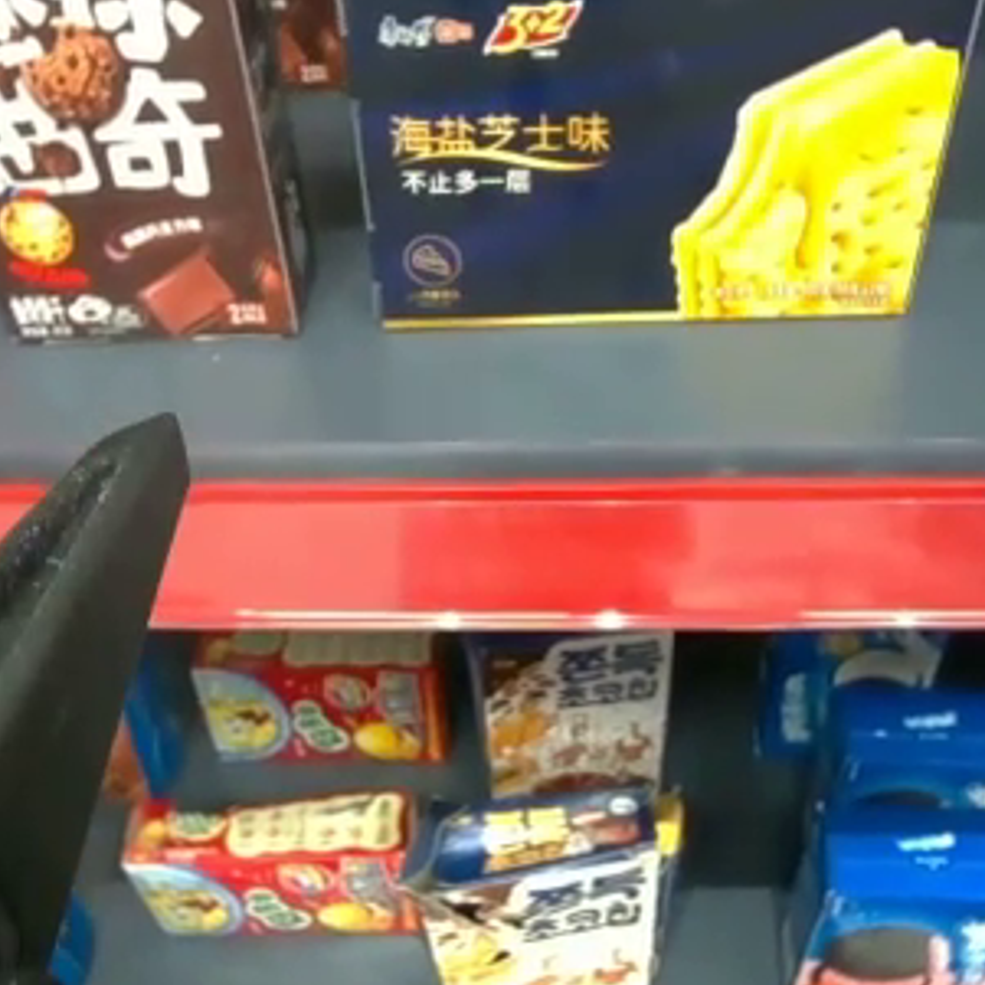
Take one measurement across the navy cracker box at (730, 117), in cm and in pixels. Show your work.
Actual span ~ 15.9 cm
Endpoints: (358, 126), (950, 113)
Span in pixels = sqrt((950 - 358)**2 + (126 - 113)**2) = 592 px
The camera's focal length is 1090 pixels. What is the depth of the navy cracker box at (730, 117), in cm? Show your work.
Distance from the camera = focal length * actual span / span in pixels = 1090 * 15.9 / 592 = 29.3 cm
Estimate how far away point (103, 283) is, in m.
0.309
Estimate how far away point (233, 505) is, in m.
0.283
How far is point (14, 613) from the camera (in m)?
0.094
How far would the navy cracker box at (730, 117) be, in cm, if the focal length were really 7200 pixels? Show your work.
Distance from the camera = focal length * actual span / span in pixels = 7200 * 15.9 / 592 = 193.4 cm
